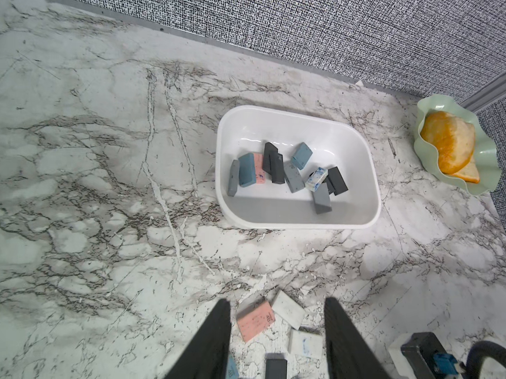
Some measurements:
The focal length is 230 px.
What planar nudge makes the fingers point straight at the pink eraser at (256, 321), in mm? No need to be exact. Left 21 mm, down 181 mm
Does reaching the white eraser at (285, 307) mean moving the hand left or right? Right
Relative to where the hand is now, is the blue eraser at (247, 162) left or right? Left
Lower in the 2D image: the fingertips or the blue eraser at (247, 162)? The fingertips
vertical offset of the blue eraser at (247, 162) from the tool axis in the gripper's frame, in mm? Down 41 mm
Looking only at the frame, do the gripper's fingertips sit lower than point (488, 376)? No
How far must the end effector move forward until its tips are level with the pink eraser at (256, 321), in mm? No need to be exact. 111 mm
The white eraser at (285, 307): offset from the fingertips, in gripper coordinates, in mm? Right 15 mm, down 182 mm, forward 129 mm
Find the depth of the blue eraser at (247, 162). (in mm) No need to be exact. 331 mm
